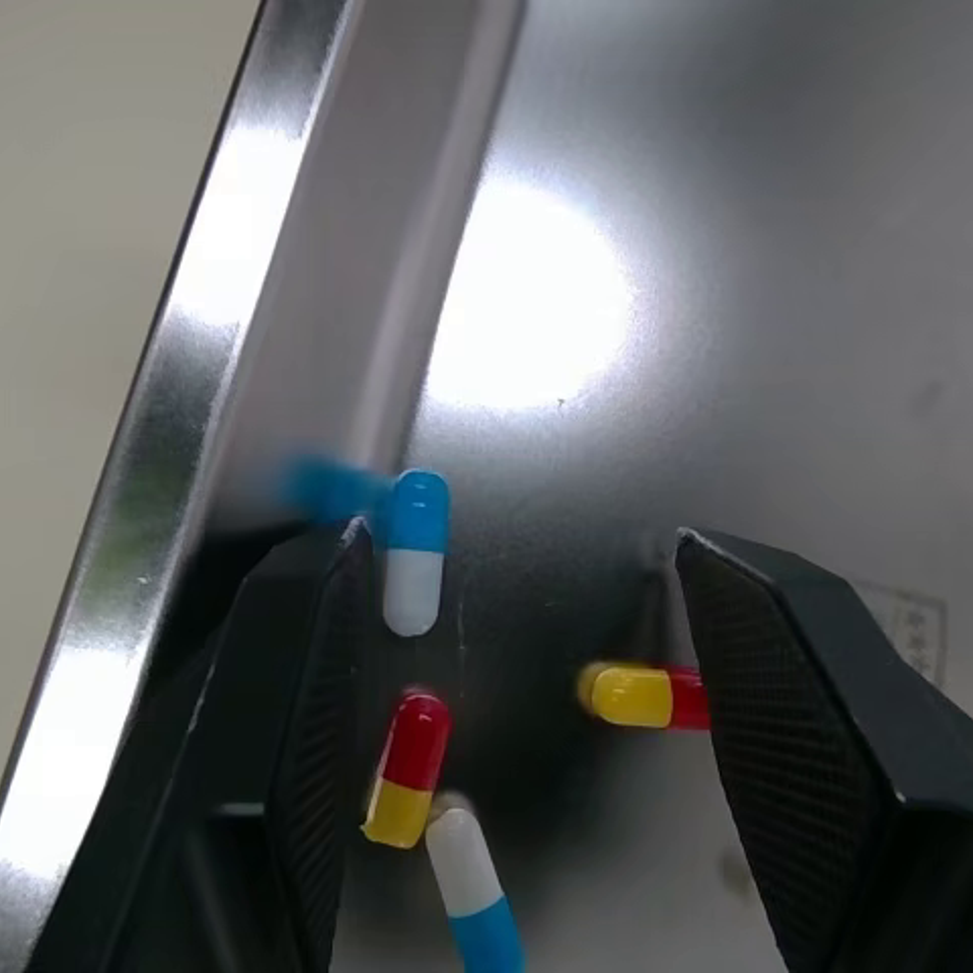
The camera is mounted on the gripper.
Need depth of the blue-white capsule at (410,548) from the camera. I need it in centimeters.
10.1

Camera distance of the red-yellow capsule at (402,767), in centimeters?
9.7

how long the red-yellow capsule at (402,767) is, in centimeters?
1.9

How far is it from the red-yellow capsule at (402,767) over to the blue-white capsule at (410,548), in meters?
0.027

